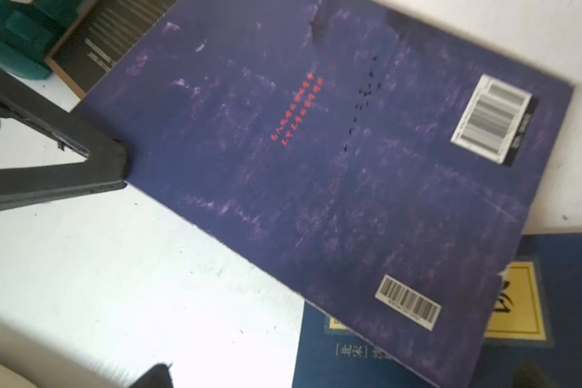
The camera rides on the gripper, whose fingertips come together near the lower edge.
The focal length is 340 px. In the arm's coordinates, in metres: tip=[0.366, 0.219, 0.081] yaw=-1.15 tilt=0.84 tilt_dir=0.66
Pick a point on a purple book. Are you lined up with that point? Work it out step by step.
Purple book: at (340, 158)
Spot straight below the gripper: (367, 366)
Error right in the image ≈ -0.009 m
Error up in the image ≈ 0.084 m
Image right, in the arm's axes = (cos(yaw), sin(yaw)) = (cos(-1.15), sin(-1.15)) = (0.408, -0.913)
Image up, in the arm's axes = (-sin(yaw), cos(yaw)) = (0.913, 0.408)
Move = error right * image right + error up * image up = -0.009 * (0.408, -0.913) + 0.084 * (0.913, 0.408) = (0.073, 0.042) m
Goal = tip + move = (0.366, 0.219) + (0.073, 0.042) = (0.439, 0.261) m
Distance to move = sqrt(0.073^2 + 0.042^2) = 0.084 m
Lined up (within 0.02 m)? 0.084 >= 0.02, so no
